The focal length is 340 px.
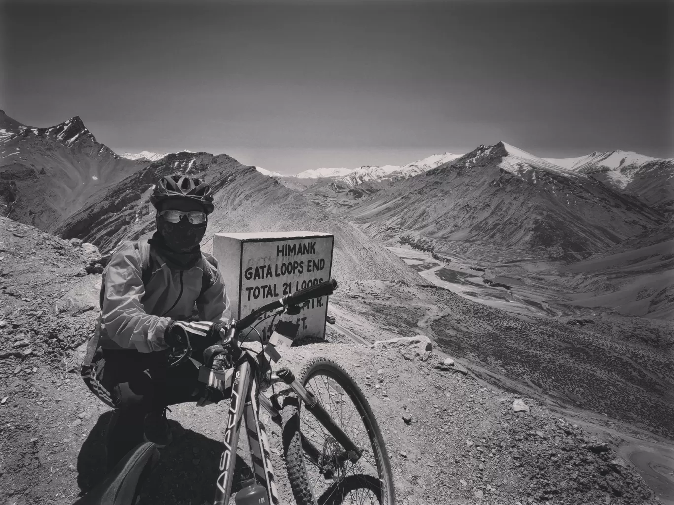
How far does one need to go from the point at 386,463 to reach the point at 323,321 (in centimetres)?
636

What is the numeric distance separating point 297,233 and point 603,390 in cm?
1476

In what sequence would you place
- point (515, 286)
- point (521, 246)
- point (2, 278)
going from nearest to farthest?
1. point (2, 278)
2. point (515, 286)
3. point (521, 246)

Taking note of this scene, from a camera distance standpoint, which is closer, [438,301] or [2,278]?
[2,278]

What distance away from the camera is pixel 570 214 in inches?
2414

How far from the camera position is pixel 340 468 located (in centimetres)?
257

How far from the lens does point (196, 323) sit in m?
1.70

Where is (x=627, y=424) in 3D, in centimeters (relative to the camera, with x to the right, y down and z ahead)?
(1048, 620, 1232)

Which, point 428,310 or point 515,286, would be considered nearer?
point 428,310

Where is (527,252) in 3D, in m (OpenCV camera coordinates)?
(30.43, 0.04, 54.53)

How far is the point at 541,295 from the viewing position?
3566 centimetres

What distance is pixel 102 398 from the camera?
2.29 m

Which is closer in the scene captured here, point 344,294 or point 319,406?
point 319,406

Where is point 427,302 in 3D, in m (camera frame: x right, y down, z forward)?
(5.47, 3.04, 20.58)

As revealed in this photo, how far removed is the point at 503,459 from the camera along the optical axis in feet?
12.8

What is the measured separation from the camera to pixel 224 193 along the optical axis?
36688mm

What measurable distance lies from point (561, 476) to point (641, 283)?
38316mm

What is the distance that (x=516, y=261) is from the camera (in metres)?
50.2

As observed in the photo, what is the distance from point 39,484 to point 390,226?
71774mm

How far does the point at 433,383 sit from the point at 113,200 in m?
40.9

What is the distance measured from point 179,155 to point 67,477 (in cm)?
4582

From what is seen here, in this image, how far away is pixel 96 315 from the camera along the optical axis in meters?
4.68

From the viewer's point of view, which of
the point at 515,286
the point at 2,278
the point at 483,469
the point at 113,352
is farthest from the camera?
the point at 515,286
